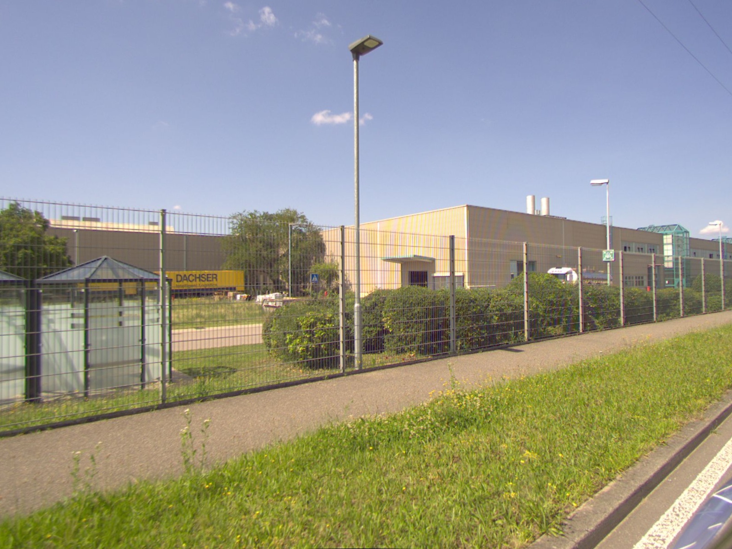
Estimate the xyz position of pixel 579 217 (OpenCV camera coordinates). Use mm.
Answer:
(30033, -7677, 64097)

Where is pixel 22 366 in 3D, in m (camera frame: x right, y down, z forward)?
(-6.80, 1.75, 8.94)

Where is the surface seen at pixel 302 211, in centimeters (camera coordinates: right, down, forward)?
(-1040, -987, 7384)

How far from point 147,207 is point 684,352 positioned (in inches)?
319

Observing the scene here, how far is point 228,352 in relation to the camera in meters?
14.8

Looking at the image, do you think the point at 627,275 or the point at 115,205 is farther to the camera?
the point at 627,275

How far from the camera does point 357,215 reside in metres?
7.05

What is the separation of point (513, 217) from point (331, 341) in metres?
49.3

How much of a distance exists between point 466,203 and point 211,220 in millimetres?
46564

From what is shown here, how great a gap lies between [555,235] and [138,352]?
194 feet

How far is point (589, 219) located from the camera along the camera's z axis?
216 feet

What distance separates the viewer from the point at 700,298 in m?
17.1

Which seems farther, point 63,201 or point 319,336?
point 319,336

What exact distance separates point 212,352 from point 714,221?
50907mm

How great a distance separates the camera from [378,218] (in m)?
61.5

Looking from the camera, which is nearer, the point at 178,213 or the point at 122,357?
the point at 178,213

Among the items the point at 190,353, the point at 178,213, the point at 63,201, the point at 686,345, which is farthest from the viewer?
the point at 190,353

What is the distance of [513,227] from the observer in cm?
5452

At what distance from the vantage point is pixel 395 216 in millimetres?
58715

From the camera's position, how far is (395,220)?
2315 inches

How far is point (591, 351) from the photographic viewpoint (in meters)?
8.56

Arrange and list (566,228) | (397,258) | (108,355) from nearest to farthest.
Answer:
(108,355) → (397,258) → (566,228)

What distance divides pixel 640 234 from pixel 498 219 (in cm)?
3862
